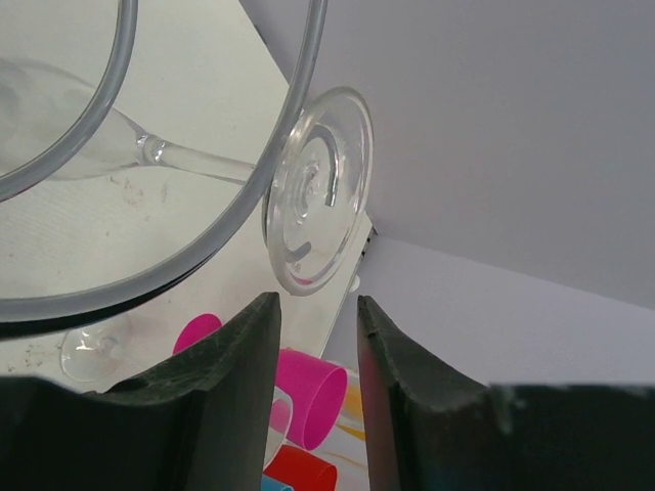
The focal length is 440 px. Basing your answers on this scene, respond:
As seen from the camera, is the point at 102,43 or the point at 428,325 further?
the point at 428,325

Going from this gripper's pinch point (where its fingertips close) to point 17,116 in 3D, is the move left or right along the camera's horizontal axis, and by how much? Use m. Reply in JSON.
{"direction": "left", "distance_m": 0.191}

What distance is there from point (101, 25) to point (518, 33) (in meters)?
0.30

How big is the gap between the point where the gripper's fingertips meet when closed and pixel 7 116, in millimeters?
250

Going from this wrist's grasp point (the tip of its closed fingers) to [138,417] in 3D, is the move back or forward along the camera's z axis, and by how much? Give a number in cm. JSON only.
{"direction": "back", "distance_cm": 10.4}

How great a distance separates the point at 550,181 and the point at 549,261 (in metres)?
0.25

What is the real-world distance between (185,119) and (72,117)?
0.10 m

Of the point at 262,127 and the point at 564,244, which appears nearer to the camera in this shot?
the point at 262,127

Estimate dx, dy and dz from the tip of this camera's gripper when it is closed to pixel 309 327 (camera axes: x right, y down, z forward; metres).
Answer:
(-0.026, 0.118, 0.584)

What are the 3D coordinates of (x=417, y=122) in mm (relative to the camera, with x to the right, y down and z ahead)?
(102, -139, 501)

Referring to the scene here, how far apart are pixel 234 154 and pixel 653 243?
20.17 inches

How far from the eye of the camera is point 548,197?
0.54 m

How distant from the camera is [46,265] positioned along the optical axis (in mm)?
319

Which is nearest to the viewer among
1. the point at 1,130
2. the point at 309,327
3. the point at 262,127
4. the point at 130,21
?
the point at 1,130

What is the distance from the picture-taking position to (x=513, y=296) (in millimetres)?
800

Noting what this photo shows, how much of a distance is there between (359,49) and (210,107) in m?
0.15

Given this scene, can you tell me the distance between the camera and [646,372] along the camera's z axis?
2.280 feet

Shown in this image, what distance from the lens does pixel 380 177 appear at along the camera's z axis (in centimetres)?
67.1

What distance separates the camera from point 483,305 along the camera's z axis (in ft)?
2.66

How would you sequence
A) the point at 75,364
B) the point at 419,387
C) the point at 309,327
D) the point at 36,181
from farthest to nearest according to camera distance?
the point at 309,327
the point at 75,364
the point at 36,181
the point at 419,387

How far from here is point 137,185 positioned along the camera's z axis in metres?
0.37

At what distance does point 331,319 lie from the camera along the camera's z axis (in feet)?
2.62

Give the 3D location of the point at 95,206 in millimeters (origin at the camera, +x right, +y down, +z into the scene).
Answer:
(-178, -30, 341)

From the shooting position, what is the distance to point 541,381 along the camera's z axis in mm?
739

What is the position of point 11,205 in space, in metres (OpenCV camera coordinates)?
(-0.205, -0.026, 0.288)

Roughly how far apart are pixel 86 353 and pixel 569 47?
0.45 m

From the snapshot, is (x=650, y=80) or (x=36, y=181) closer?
(x=36, y=181)
